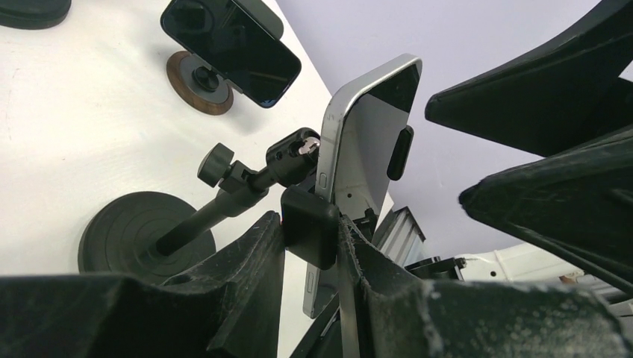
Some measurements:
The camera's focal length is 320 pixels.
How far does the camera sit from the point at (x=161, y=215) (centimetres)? 29.3 cm
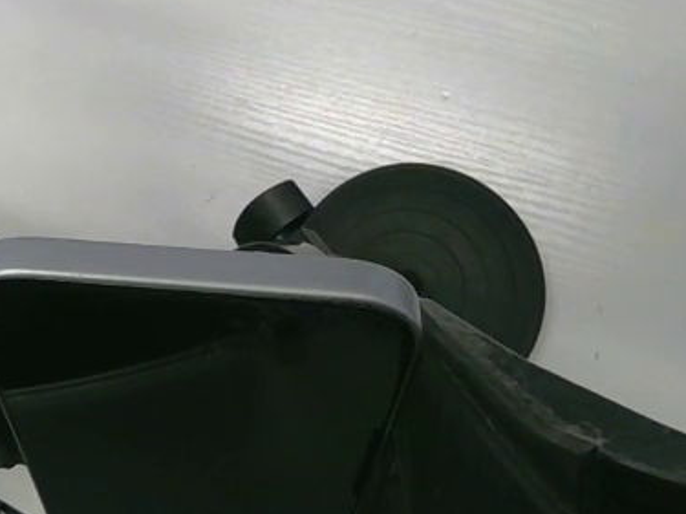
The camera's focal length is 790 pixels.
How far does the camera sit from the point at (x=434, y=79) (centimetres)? 37.3 cm
